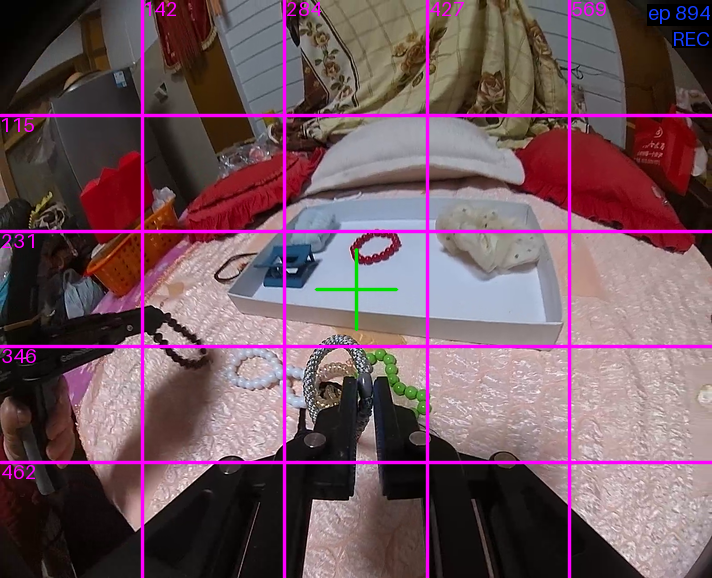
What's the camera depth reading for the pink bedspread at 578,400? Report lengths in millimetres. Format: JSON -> {"answer_mm": 147}
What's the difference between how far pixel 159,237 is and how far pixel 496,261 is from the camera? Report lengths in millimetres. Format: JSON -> {"answer_mm": 327}
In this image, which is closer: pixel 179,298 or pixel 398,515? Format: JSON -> {"answer": "pixel 398,515"}
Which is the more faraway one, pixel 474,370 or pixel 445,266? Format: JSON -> {"answer": "pixel 445,266"}
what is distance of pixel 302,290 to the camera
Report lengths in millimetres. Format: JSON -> {"answer_mm": 309}
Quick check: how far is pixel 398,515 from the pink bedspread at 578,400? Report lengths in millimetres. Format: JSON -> {"answer_mm": 151}
